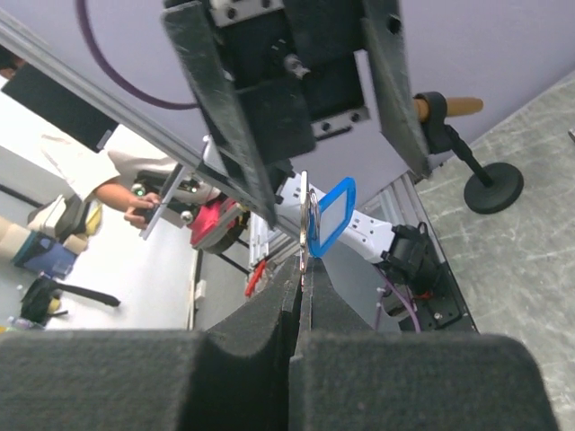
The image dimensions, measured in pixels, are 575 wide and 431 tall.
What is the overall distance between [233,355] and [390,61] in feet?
0.606

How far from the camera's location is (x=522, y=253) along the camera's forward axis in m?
0.603

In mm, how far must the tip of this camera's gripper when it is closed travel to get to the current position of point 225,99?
100

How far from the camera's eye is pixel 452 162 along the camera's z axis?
2.710 ft

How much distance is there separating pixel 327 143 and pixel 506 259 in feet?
1.429

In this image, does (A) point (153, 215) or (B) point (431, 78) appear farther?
(A) point (153, 215)

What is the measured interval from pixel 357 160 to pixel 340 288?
0.297 meters

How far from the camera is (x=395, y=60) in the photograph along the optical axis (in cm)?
19.1

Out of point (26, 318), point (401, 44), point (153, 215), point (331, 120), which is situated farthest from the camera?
point (26, 318)

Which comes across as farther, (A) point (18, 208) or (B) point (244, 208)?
(A) point (18, 208)

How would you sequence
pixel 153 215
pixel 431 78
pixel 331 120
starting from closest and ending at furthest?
pixel 331 120
pixel 431 78
pixel 153 215

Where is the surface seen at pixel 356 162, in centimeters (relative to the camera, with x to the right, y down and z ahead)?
(16.1, -12.2, 89.9)

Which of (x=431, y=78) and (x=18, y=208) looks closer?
(x=431, y=78)

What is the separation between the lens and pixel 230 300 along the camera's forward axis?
8.706ft

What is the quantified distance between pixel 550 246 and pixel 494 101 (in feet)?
1.181

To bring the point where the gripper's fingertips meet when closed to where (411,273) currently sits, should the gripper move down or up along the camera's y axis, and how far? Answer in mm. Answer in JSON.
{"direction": "down", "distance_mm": 76}

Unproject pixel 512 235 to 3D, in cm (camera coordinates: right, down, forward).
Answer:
(38.5, 3.5, 63.4)

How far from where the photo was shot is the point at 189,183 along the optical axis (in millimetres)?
1508

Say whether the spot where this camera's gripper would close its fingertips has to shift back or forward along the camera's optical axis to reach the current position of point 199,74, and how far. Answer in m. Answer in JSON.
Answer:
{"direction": "forward", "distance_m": 0.053}

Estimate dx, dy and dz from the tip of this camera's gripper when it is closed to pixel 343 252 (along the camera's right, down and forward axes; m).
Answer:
(0.130, 0.072, 0.787)

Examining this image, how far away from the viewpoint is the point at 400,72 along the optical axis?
0.621 feet

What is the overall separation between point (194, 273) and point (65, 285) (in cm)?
94.8

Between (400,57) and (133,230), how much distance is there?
3239 millimetres

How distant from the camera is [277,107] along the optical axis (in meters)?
0.235

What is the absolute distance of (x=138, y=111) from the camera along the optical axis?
0.778m

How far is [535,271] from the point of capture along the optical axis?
573mm

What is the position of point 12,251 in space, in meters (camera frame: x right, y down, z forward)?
(-1.735, 0.230, 2.603)
